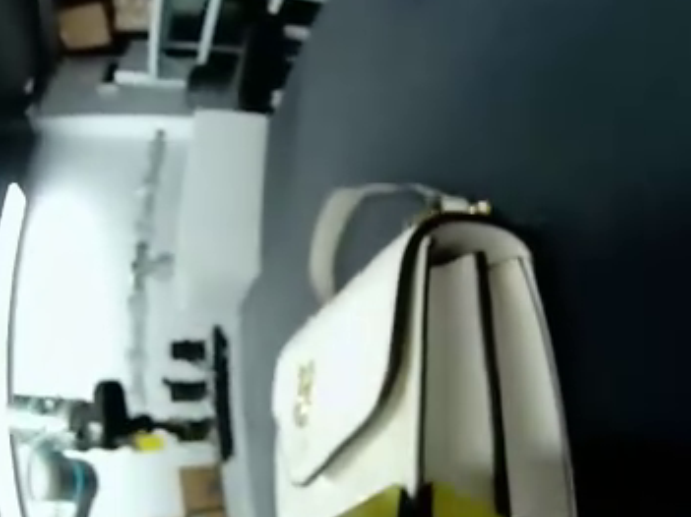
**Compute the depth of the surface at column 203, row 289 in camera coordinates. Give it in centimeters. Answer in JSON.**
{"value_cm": 77.4}

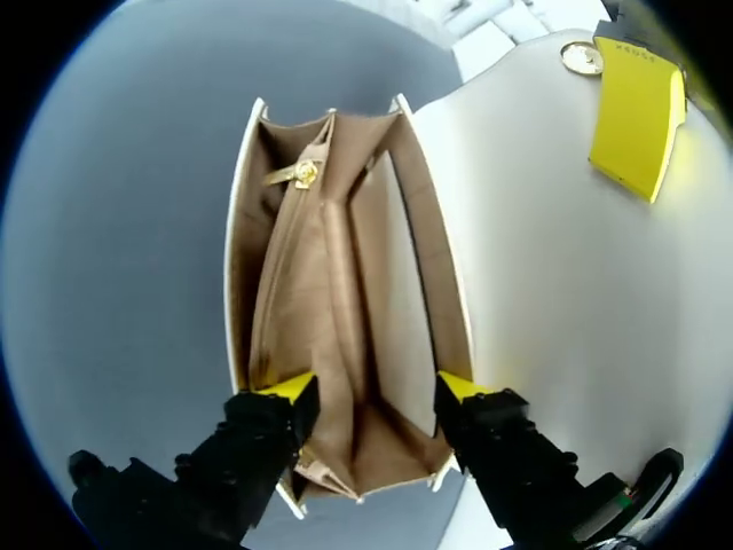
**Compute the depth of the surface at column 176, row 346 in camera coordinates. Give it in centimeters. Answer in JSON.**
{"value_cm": 13.3}

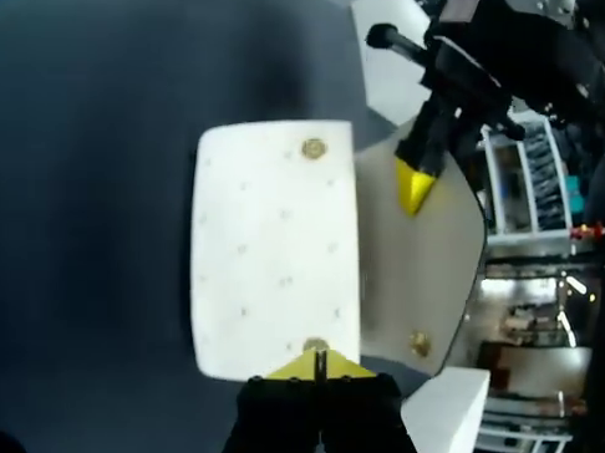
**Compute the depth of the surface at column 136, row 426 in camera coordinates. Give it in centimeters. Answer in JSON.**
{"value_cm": 15.1}

